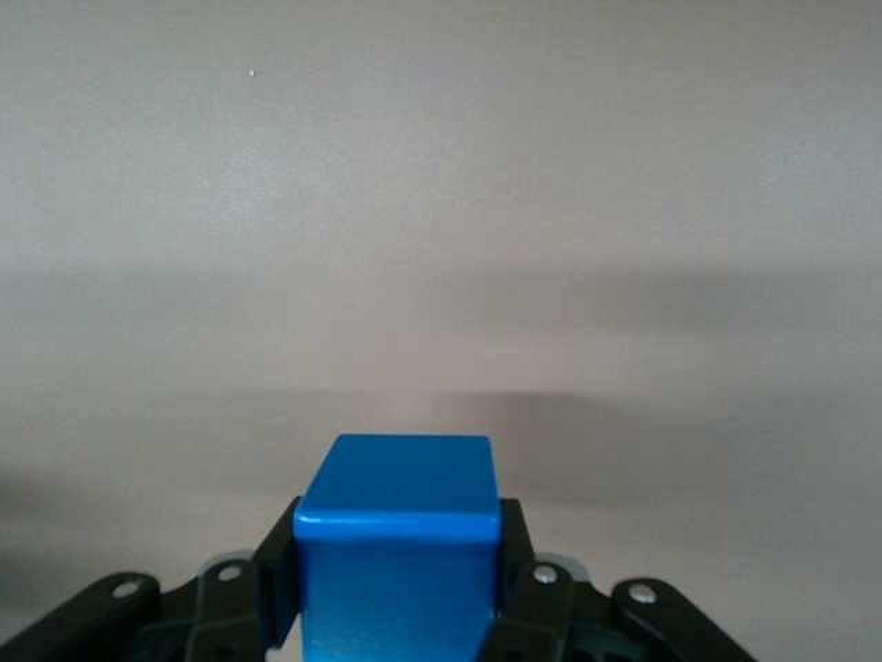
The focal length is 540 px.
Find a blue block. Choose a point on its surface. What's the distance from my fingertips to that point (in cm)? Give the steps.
Where the fingertips would meet: pixel (409, 527), depth ≈ 16.4 cm
Blue block: pixel (396, 517), depth ≈ 12.5 cm
Ahead = object depth - fingertip depth = 12.5 - 16.4 = -3.9 cm
Right of the fingertips ≈ -0.1 cm
Down from the fingertips ≈ -1.6 cm
Distance = sqrt(ahead^2 + right^2 + down^2) = sqrt((-3.9)^2 + (-0.1)^2 + (-1.6)^2) = 4.2 cm
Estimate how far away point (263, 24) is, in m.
0.237
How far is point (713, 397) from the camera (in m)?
0.254
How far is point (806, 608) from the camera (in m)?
0.271
